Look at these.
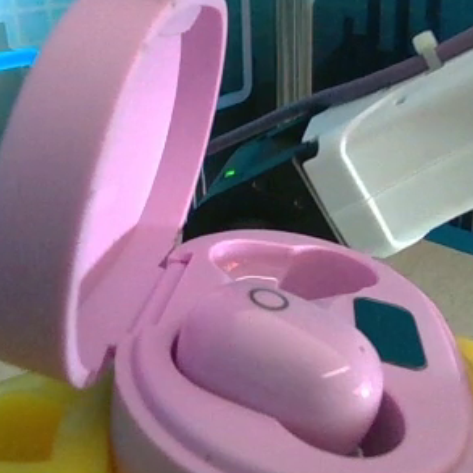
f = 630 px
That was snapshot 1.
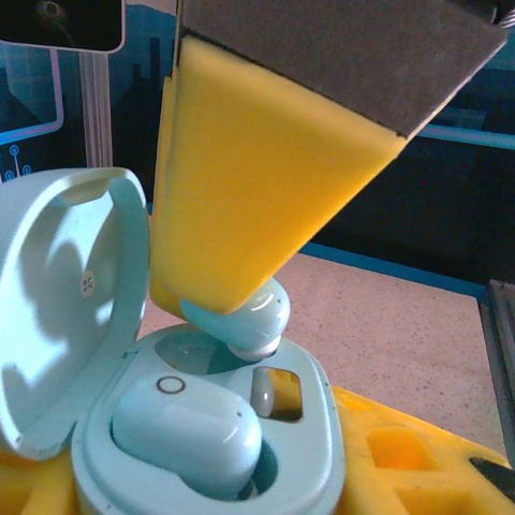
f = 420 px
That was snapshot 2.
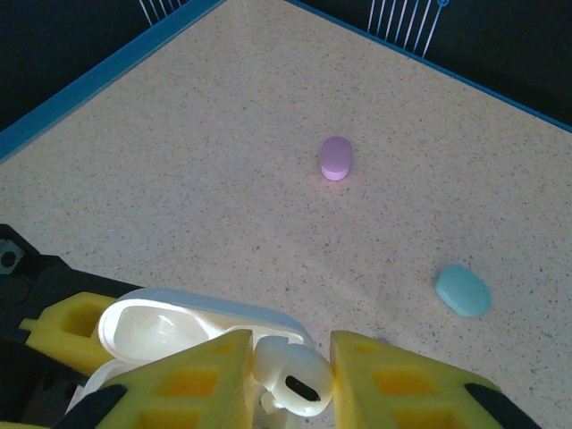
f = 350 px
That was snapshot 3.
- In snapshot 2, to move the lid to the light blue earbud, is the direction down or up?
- down
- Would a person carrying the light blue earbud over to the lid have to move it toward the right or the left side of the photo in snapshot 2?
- left
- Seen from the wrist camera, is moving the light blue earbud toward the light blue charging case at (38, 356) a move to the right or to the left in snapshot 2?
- left
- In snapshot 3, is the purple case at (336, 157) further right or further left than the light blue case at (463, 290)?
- left
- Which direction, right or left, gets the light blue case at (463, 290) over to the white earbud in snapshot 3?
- left
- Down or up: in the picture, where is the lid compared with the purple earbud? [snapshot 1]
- up
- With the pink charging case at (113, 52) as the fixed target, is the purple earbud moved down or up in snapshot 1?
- up
